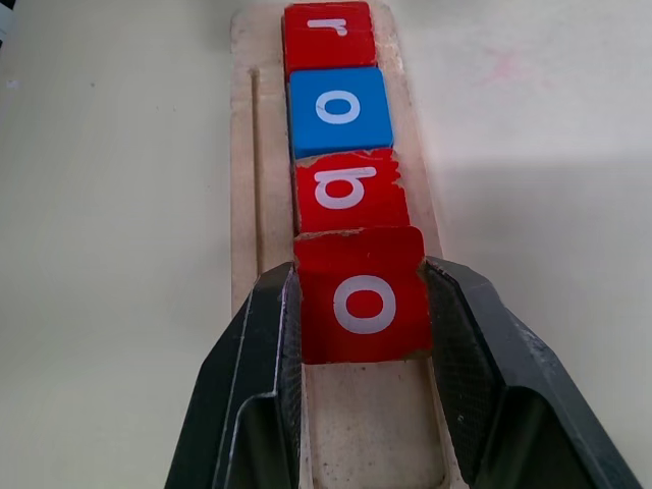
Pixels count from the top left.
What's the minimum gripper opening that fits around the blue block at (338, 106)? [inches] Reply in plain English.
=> To fit around the blue block at (338, 106), the fingers should spread 1.2 inches.
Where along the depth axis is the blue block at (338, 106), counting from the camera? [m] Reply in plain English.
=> The distance between the lens and the blue block at (338, 106) is 0.129 meters.
